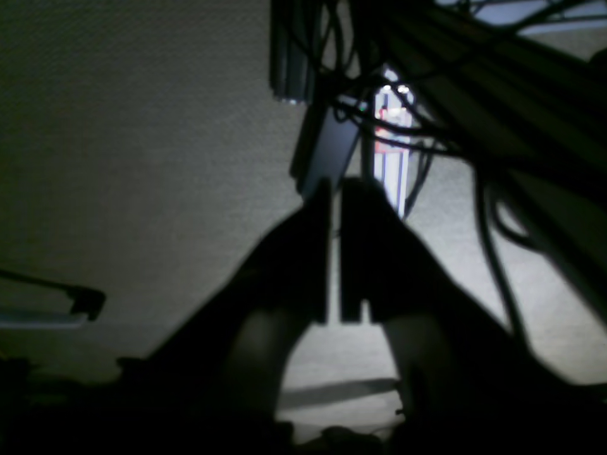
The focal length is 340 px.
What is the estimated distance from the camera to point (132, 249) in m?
0.824

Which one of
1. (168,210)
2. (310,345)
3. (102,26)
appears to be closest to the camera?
(102,26)

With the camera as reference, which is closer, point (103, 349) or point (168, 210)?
point (168, 210)

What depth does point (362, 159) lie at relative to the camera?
625mm

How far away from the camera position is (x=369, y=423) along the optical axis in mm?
1354

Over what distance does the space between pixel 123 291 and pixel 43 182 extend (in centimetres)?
31.6

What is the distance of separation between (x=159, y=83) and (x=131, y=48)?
0.187ft

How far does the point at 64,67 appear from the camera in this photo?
0.572 m

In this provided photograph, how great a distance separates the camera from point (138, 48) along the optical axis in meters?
0.548

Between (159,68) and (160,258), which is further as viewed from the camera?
(160,258)

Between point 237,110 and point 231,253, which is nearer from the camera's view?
point 237,110

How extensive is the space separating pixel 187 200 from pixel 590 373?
150.9 centimetres

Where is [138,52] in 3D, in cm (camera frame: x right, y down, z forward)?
(-24.4, -26.2, 55.1)

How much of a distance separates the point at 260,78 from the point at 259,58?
2.9cm

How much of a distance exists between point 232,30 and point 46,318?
27.56 inches

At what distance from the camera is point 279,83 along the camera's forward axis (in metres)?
0.545

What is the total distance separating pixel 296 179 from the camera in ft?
2.265

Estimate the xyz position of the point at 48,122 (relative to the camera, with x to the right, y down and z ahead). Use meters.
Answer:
(-0.423, -0.176, 0.634)

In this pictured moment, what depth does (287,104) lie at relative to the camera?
1.933 feet

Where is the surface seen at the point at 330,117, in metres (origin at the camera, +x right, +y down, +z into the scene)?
(0.044, -0.175, 0.546)

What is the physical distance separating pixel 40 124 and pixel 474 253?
0.904 metres

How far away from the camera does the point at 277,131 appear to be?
2.050 feet

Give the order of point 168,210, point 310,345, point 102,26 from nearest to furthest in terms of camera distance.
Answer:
point 102,26
point 168,210
point 310,345
